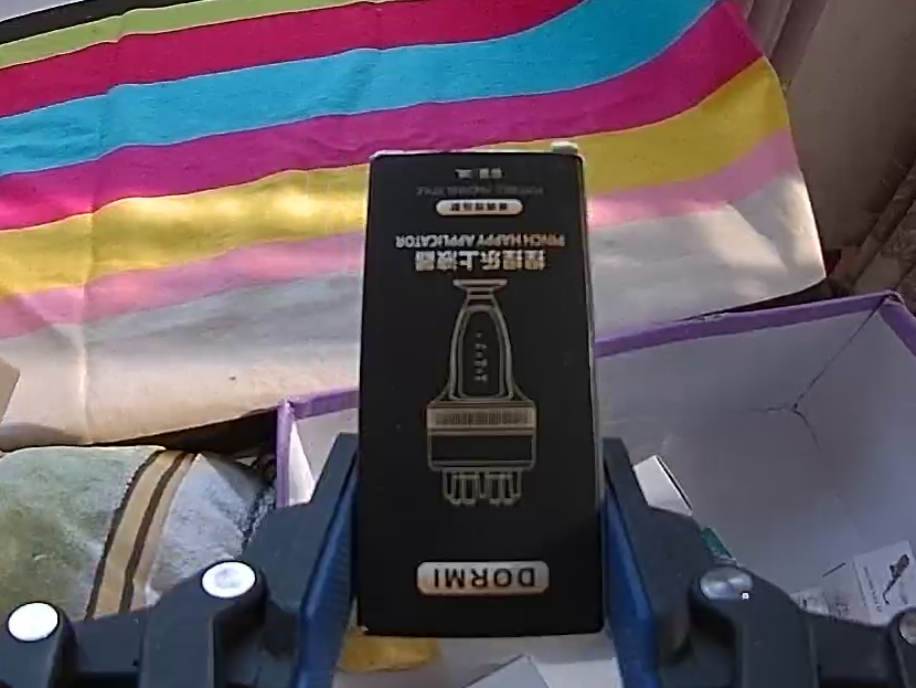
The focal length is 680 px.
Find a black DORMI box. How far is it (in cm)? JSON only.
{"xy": [480, 453], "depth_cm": 10.2}
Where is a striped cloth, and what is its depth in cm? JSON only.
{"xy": [149, 23], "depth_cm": 41.0}
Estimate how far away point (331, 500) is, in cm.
9.7
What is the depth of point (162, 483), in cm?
20.6
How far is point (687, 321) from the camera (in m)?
0.28
